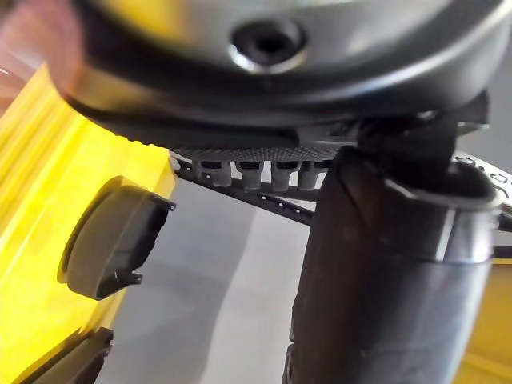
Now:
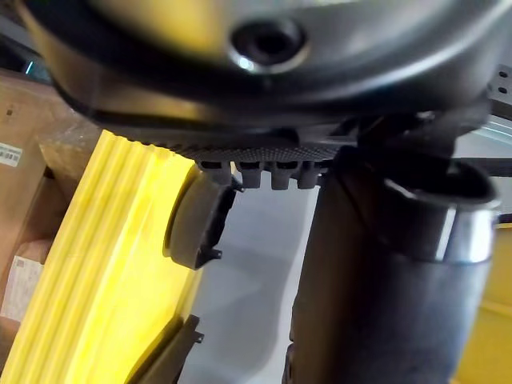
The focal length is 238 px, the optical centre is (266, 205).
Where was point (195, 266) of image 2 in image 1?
[98, 294]
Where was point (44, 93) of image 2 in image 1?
out of view
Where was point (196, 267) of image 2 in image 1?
[100, 295]
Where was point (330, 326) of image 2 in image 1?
on the gripper
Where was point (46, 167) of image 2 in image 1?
out of view
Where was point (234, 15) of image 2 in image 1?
moved
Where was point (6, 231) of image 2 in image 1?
out of view
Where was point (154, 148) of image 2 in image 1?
[42, 161]
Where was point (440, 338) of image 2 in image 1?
moved
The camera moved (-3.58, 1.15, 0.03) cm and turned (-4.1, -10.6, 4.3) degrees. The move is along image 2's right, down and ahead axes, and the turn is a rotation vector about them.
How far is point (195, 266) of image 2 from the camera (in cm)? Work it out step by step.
Same point in image 1: (98, 294)
Lens distortion: small
Corrected for the turn = (98, 294) rotated by (4.1, 10.6, -4.3) degrees = (165, 277)
Parallax in x = 165 − 195 = -30 px
Pixels from centre = 165 − 266 = -101 px
Depth = (focal length × move right − pixels from centre × move ahead) ÷ parallax = (238 × (-3.58) − (-101) × 0.03) ÷ (-30) = (-852.04 − (-3.03)) ÷ (-30) = -849.01 ÷ (-30) = 28.3 cm
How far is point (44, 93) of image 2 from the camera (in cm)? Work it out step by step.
Same point in image 1: out of view, so can't triangulate
Depth ≈ 35.5 cm
